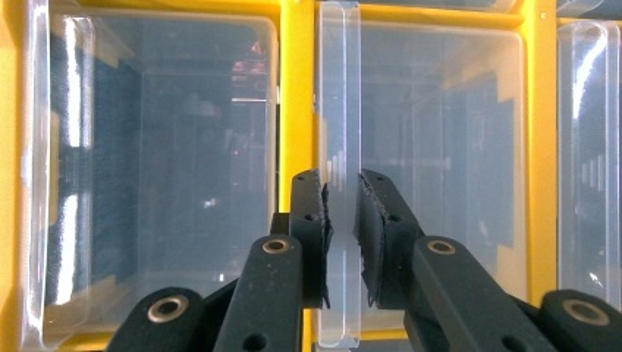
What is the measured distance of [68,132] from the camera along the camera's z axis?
0.370 ft

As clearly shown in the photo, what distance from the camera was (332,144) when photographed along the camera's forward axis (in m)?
0.090

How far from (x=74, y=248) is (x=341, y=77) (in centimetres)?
11.2

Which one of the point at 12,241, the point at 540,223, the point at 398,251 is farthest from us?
the point at 540,223

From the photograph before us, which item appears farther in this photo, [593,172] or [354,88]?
[593,172]

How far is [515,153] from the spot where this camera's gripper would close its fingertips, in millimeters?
75

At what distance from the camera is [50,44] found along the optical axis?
4.15 inches

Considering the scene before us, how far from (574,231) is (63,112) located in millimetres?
192

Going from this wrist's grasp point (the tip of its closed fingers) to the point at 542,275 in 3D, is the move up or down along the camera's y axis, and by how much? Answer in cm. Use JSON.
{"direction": "down", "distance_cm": 3.0}

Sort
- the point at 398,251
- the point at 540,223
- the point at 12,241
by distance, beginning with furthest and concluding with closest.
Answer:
1. the point at 540,223
2. the point at 12,241
3. the point at 398,251

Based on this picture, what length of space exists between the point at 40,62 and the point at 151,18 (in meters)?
0.042

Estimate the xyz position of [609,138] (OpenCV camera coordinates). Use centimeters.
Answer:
(11.1, -1.4, 11.7)

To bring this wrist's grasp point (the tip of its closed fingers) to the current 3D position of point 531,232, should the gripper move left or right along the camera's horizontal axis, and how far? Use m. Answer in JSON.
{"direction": "right", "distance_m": 0.075}

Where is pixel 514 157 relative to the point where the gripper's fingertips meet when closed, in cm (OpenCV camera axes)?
(7.2, -1.5, 1.4)

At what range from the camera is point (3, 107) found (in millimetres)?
100

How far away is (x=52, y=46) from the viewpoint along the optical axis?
0.347 ft

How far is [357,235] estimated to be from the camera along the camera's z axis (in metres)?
0.089

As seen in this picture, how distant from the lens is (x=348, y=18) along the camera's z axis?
0.090 metres

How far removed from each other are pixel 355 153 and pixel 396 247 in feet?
0.091

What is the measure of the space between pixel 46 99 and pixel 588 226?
19.7 centimetres

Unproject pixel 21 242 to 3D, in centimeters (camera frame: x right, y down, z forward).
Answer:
(-9.3, 2.1, 10.2)

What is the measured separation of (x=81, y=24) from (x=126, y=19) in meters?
0.026

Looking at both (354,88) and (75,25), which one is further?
(75,25)

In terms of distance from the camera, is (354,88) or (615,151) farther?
(615,151)

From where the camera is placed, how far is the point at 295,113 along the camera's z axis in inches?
4.50

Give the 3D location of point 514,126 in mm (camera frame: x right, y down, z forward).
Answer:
(81, -20, 126)

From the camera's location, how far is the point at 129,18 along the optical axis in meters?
0.101
